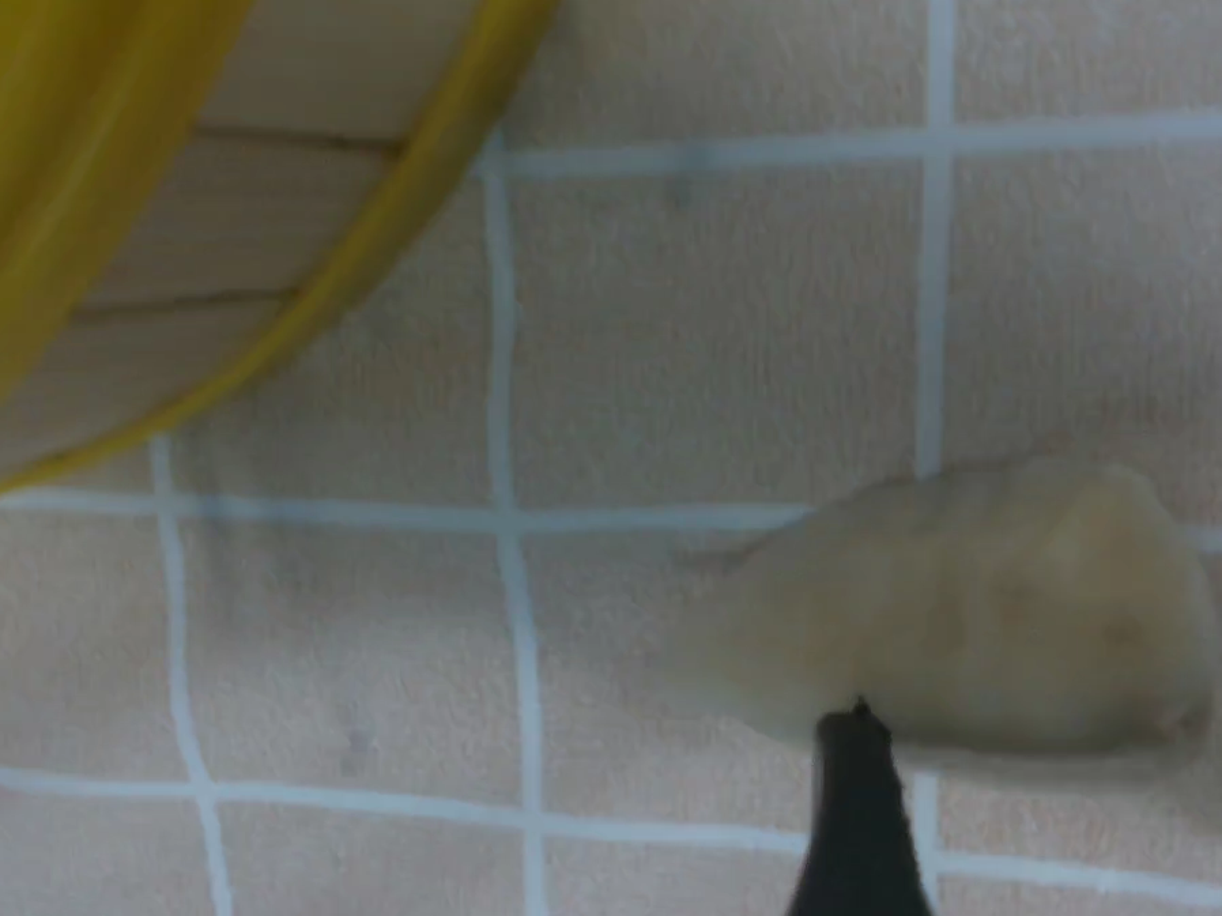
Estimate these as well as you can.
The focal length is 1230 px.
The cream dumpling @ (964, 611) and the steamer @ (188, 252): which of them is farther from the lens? The cream dumpling is the farther one.
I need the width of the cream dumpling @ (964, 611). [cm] Best guess: 3.0 cm.
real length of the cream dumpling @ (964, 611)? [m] Somewhere around 0.056 m.
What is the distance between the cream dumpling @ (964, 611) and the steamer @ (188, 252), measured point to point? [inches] 3.3 in
